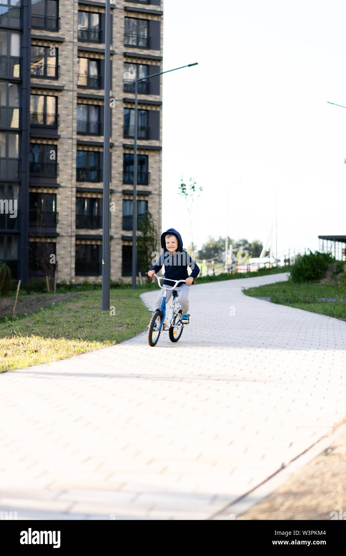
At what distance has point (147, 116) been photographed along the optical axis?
41531mm

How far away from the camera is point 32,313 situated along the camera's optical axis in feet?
55.1

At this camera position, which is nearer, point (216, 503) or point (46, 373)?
point (216, 503)

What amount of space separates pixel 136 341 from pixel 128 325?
2040mm

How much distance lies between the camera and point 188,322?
940 centimetres

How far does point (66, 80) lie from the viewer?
38.4 m

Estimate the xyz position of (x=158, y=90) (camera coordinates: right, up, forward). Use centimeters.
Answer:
(-106, 1366, 4138)

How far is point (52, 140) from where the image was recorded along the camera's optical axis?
3838 centimetres

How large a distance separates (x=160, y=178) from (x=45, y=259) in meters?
11.5

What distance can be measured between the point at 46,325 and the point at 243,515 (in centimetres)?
952

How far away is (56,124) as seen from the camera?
38312 millimetres

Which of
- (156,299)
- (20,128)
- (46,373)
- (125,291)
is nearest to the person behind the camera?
(46,373)

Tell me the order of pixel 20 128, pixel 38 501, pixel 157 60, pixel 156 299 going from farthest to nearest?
1. pixel 157 60
2. pixel 20 128
3. pixel 156 299
4. pixel 38 501

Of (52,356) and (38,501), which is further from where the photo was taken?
(52,356)

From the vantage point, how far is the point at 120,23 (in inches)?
1581

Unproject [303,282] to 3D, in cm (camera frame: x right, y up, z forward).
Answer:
(696, -22, 3027)

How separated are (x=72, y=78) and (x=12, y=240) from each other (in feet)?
39.3

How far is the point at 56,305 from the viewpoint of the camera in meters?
18.3

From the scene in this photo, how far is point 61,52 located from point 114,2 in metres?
5.37

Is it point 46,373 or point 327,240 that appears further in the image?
point 327,240

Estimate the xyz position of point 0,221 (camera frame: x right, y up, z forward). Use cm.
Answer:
(-1077, 352, 3534)

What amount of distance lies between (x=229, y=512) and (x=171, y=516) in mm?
322

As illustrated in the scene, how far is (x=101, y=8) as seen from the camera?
39.8 meters
